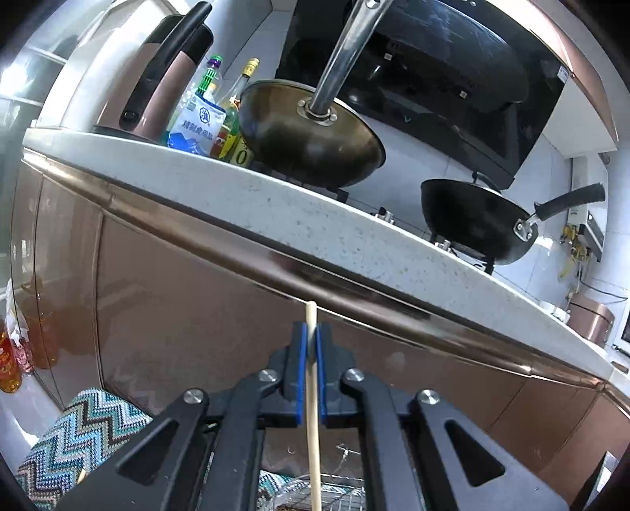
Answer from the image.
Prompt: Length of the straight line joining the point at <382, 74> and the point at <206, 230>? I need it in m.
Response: 0.708

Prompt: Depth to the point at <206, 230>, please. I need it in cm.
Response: 18.7

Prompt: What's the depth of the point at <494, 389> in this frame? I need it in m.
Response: 0.199

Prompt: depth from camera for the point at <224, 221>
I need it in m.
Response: 0.181

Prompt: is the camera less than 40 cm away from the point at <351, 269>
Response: yes

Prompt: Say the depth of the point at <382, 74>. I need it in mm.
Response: 532

